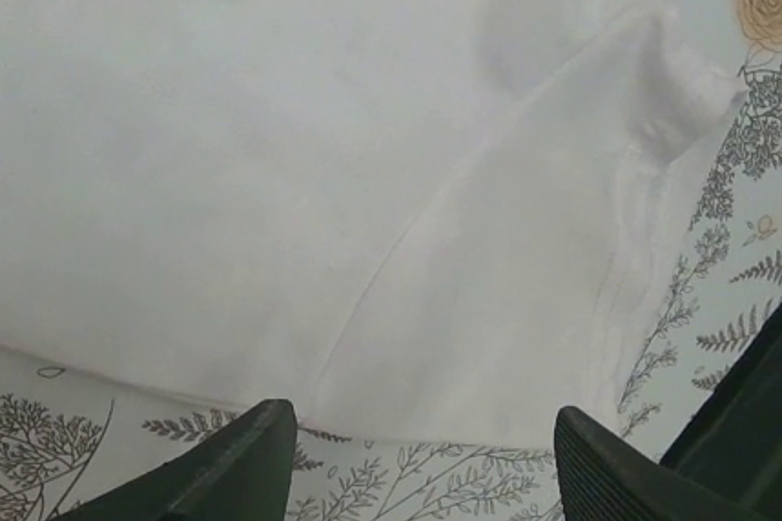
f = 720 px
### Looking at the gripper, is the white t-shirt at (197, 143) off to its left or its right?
Left.

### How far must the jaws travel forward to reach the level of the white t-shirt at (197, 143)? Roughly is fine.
About 3 in.

